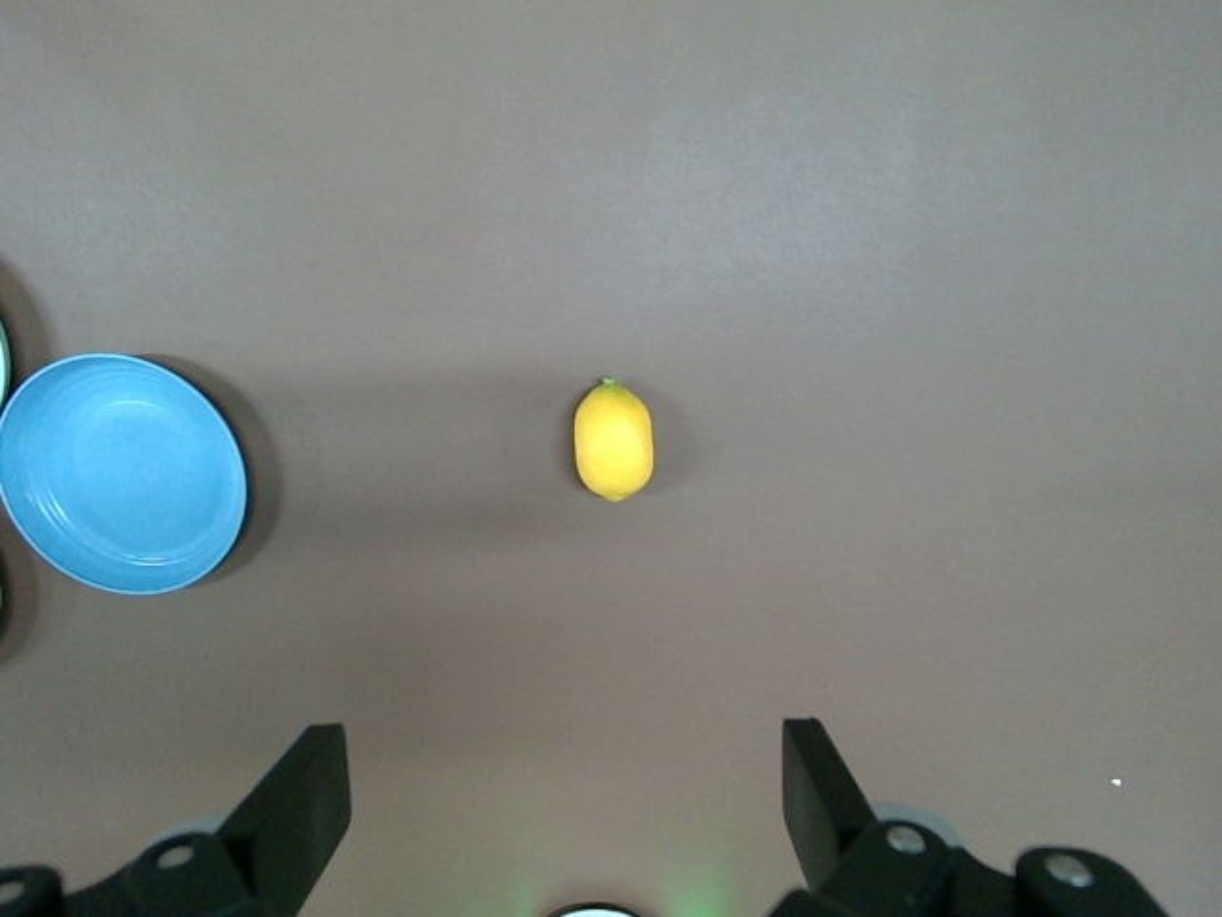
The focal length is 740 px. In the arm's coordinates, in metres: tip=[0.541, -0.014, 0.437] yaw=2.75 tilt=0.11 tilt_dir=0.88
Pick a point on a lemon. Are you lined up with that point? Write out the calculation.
Lemon: pixel (613, 430)
Going straight down, the gripper lands at: (612, 426)
Gap right in the picture: about 0.001 m
Gap up in the picture: about -0.003 m
Picture right, in the arm's axes = (cos(yaw), sin(yaw)) = (cos(2.75), sin(2.75)) = (-0.924, 0.382)
Picture up, in the arm's axes = (-sin(yaw), cos(yaw)) = (-0.382, -0.924)
Move = gap right * picture right + gap up * picture up = 0.001 * (-0.924, 0.382) + (-0.003) * (-0.382, -0.924) = (0.000, 0.003) m
New position = tip + move = (0.541, -0.014) + (0.000, 0.003) = (0.541, -0.011) m
Distance to move = sqrt(0.000^2 + 0.003^2) = 0.003 m
Lined up (within 0.02 m)? 0.003 < 0.02, so yes
